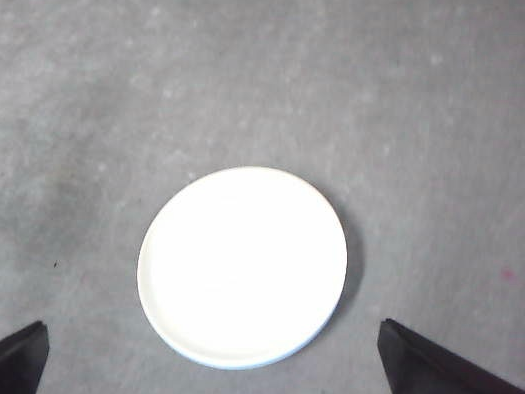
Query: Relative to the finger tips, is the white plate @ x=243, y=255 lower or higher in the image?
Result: higher
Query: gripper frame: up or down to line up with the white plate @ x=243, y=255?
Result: down
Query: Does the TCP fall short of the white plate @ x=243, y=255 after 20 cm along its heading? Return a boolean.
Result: true
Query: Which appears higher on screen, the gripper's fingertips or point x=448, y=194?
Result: point x=448, y=194
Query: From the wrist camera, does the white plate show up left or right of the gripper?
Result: right
